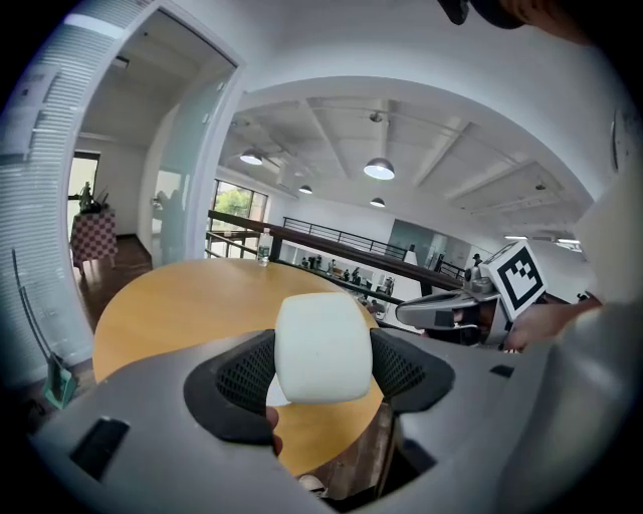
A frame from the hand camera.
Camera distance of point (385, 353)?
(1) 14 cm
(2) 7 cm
2
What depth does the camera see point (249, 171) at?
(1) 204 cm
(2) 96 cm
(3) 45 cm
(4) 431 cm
4
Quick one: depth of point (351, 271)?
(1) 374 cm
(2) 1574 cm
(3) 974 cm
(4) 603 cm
4
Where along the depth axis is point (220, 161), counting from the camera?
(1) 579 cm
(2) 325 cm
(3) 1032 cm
2
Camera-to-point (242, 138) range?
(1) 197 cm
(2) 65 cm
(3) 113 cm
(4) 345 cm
4
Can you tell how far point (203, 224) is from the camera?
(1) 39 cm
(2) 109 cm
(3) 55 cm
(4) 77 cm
2
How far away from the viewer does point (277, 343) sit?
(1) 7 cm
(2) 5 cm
1
